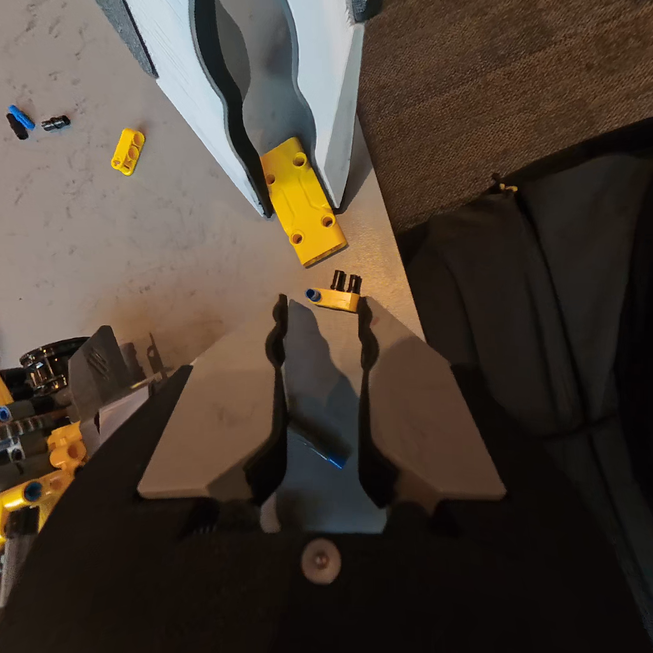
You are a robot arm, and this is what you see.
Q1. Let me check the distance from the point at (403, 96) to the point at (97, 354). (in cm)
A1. 92.0

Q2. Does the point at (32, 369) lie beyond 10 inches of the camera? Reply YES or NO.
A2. NO

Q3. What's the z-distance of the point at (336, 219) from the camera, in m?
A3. 0.153

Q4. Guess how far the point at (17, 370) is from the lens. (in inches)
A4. 5.4

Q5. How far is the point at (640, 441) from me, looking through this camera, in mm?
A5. 194

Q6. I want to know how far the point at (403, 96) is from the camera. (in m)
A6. 0.811

